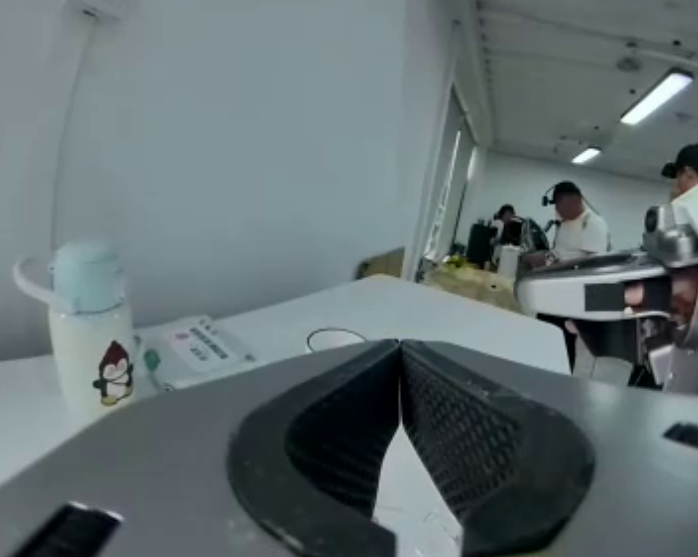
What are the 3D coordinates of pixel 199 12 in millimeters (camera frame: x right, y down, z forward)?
(-292, -449, 379)

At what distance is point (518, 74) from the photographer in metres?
2.337

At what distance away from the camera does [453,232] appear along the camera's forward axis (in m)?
3.890

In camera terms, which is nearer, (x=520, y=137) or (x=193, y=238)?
(x=193, y=238)

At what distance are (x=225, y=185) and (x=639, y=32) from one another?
282.8cm

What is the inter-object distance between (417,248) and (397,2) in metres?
1.599

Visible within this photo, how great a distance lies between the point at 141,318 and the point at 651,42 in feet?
10.551

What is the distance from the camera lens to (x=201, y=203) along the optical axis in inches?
22.24

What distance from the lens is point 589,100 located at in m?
2.275

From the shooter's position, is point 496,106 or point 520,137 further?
point 520,137

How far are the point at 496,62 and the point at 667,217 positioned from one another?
3255mm

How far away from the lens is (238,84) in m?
0.521

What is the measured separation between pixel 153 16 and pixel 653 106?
3397 millimetres

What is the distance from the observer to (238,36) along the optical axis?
0.466 metres

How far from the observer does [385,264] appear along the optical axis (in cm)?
160.9

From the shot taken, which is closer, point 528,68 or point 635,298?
point 635,298

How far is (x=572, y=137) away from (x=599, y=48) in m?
1.784

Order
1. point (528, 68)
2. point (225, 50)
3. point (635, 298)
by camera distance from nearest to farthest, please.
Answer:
1. point (635, 298)
2. point (225, 50)
3. point (528, 68)

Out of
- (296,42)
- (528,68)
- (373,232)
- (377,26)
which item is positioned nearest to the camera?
(296,42)

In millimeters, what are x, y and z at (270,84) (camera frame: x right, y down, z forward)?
(-194, -432, 586)

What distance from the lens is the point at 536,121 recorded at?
3.214 meters

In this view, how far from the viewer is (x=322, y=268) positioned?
1057mm

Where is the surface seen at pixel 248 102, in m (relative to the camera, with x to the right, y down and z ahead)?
(-0.228, -0.366, 0.560)
